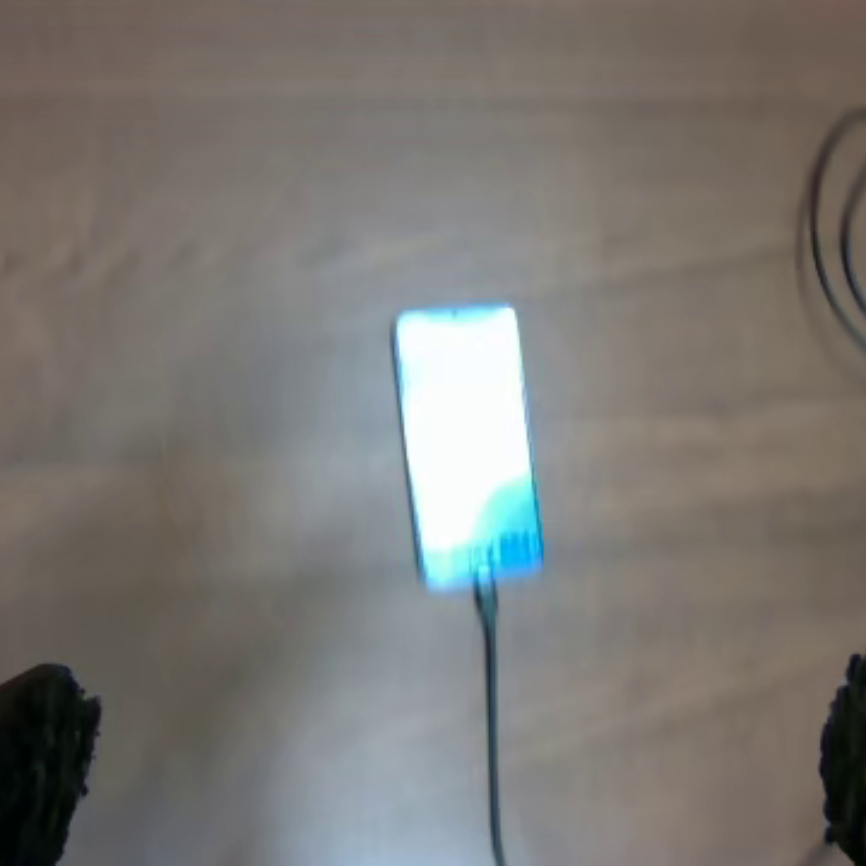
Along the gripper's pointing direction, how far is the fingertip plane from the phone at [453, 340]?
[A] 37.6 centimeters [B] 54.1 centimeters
[A] 37.6 centimeters

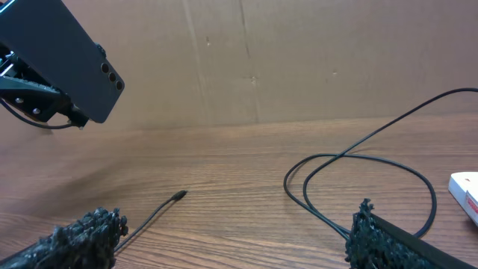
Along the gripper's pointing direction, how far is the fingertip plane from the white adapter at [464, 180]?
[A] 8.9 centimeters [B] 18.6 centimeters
[B] 18.6 centimeters

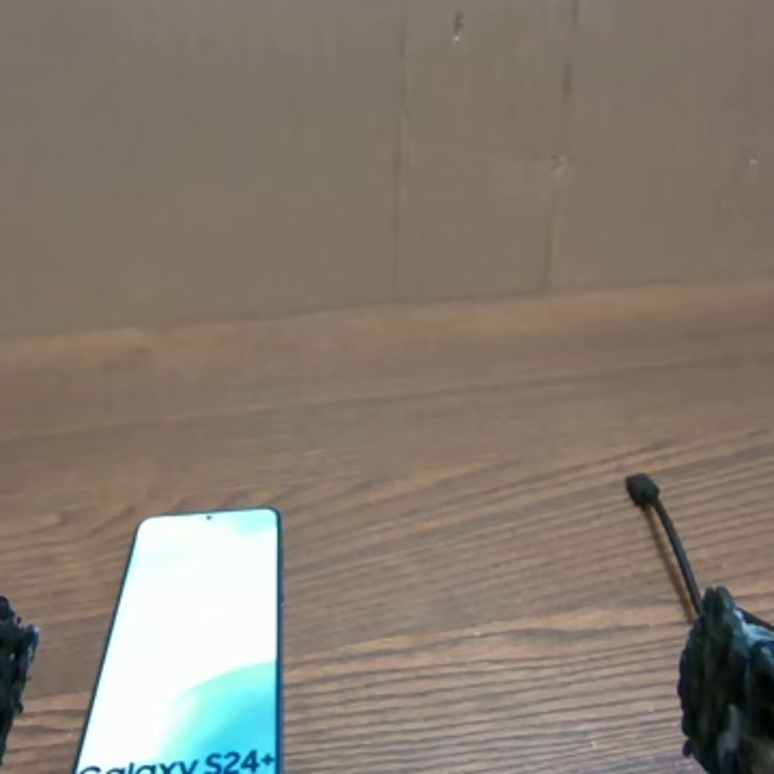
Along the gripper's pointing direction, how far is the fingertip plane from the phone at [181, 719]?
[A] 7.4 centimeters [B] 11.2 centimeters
[B] 11.2 centimeters

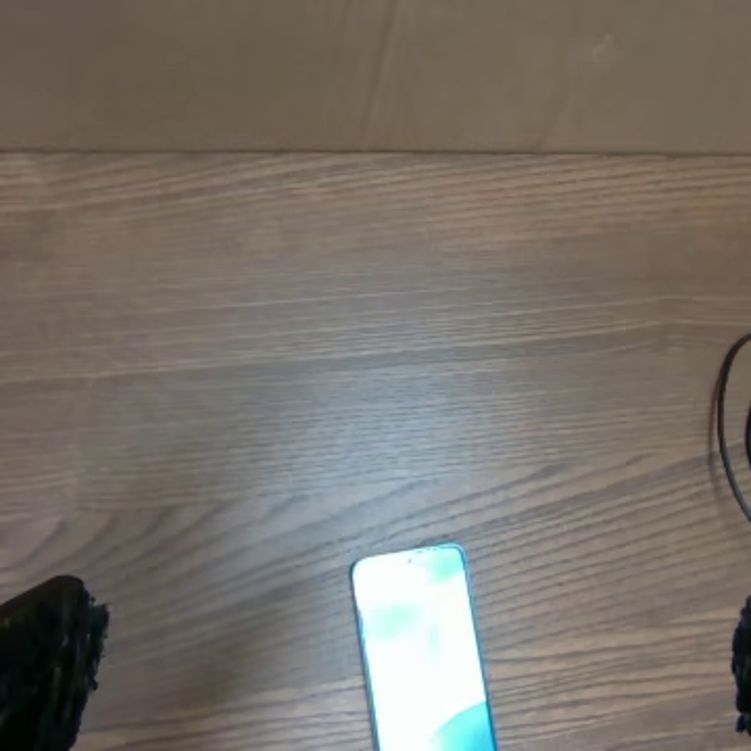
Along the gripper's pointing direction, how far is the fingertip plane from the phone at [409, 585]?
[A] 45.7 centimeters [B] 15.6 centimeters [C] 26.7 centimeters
[C] 26.7 centimeters

